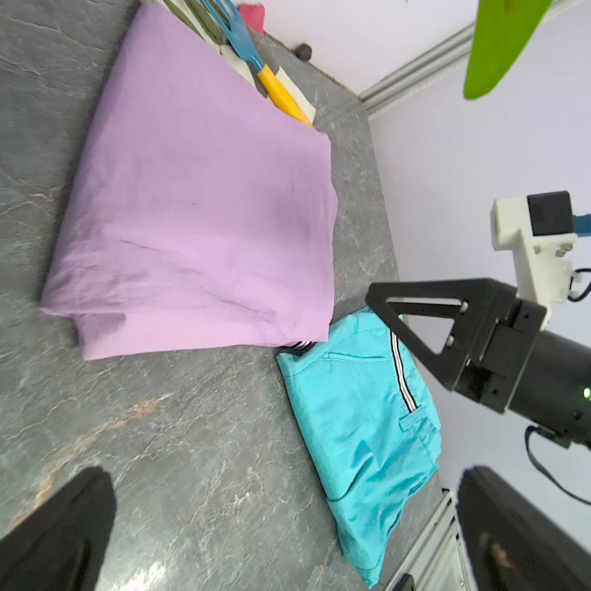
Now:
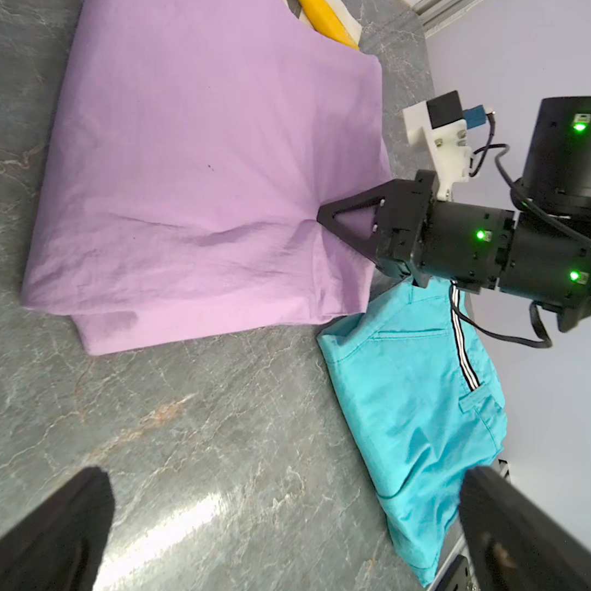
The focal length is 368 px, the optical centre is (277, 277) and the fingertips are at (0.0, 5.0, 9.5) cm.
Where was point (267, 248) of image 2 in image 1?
[233, 277]
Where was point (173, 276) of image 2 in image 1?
[156, 289]
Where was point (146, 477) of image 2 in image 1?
[128, 461]
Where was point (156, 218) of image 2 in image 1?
[146, 243]
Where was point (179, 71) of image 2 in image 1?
[173, 136]
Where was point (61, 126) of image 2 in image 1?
[80, 171]
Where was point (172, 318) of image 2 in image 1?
[153, 324]
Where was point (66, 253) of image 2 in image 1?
[73, 266]
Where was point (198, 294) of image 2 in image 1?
[175, 306]
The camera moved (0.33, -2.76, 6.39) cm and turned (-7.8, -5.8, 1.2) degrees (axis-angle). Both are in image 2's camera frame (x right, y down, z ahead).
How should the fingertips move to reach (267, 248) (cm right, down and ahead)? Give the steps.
Match in image 1: (233, 277)
Lens distortion: small, but non-square pixels can throw off triangulation
Depth by eye ≈ 27.1 cm
Right of the camera = (x − centre x) × depth / focal length = (267 − 277) × 27.1 / 368 = -0.7 cm
Down from the camera = (y − centre y) × depth / focal length = (248 − 277) × 27.1 / 368 = -2.1 cm
From the fingertips = (right, down, depth) − fingertips = (-0.7, -2.1, 27.1) − (0.0, 5.0, 9.5) = (-0.7, -7.1, 17.6) cm
Is that point where the fingertips would close? no
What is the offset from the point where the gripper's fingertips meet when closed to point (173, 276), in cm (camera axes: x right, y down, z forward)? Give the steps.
Match in image 1: (156, 289)
Lens distortion: small
With the camera's turn undone = (156, 289) rotated by (7.8, 5.8, -1.2) degrees = (195, 241)
Shift in y = 241 − 276 = -35 px
Pixels from centre = 241 − 277 = -36 px
Depth = (focal length × move down − pixels from centre × move ahead) / shift = (368 × (-2.76) − (-36) × 6.39) / (-35) = (-1015.68 − (-230.04)) / (-35) = -785.64 / (-35) = 22.4 cm
Right of the camera = (x − centre x) × depth / focal length = (173 − 277) × 22.4 / 368 = -6.3 cm
Down from the camera = (y − centre y) × depth / focal length = (276 − 277) × 22.4 / 368 = -0.1 cm
From the fingertips = (right, down, depth) − fingertips = (-6.3, -0.1, 22.4) − (0.0, 5.0, 9.5) = (-6.3, -5.1, 12.9) cm
Is that point where the fingertips would close? no
